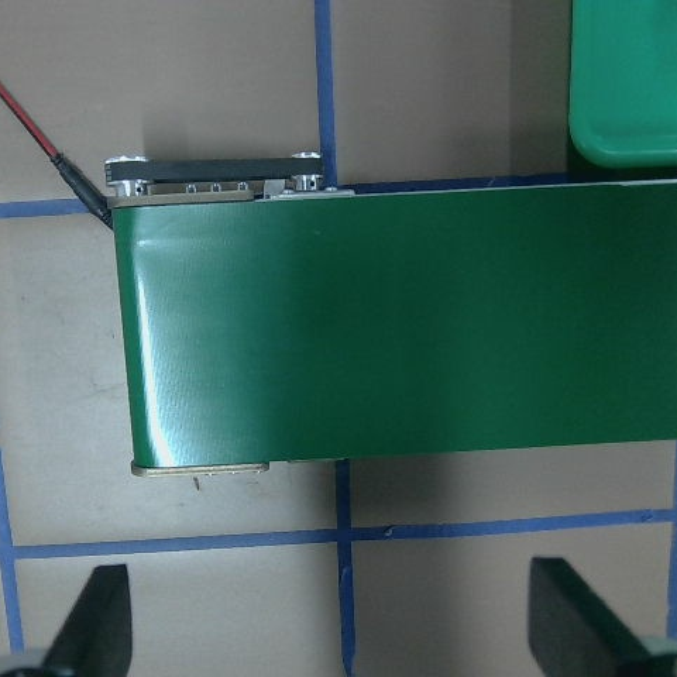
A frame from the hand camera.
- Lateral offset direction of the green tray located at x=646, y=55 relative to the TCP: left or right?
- Right, as far as I can tell.
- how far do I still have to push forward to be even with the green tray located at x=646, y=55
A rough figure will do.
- Approximately 28 centimeters.
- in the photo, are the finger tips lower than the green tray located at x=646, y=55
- Yes.
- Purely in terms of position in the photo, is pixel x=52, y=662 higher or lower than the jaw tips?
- Pixel x=52, y=662 is lower in the photo.
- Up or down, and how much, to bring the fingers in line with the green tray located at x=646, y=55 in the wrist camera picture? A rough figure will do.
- A correction of 21 centimeters up.
